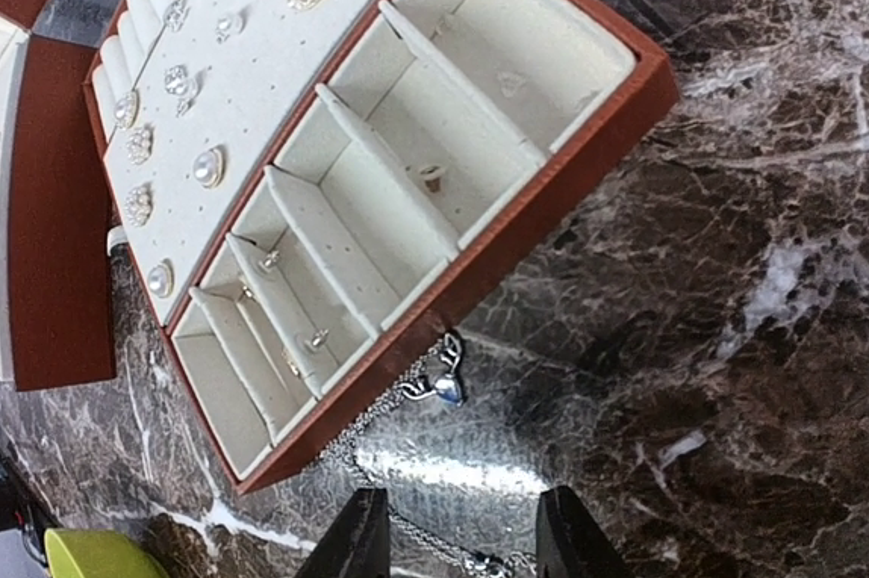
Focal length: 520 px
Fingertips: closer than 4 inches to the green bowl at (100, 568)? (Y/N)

N.

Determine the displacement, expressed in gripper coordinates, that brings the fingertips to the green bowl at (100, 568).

Left by 6.7 inches, down by 4.8 inches, forward by 1.0 inches.

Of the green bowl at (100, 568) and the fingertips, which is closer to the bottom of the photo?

The green bowl at (100, 568).

